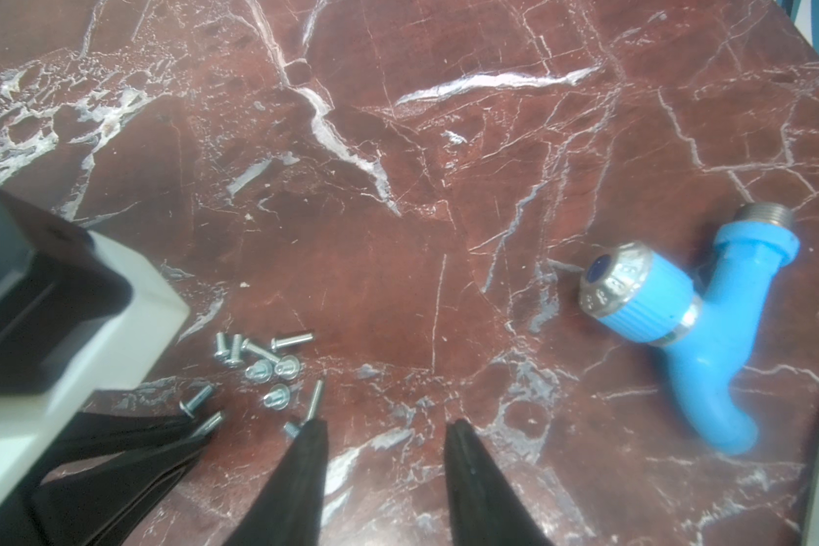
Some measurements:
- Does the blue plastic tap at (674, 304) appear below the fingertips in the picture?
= no
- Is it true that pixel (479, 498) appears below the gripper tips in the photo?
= yes
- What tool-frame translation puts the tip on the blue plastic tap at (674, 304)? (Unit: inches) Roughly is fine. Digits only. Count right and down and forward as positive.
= +5, +0, +2
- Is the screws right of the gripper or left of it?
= left
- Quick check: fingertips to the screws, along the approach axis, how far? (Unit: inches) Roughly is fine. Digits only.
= 3
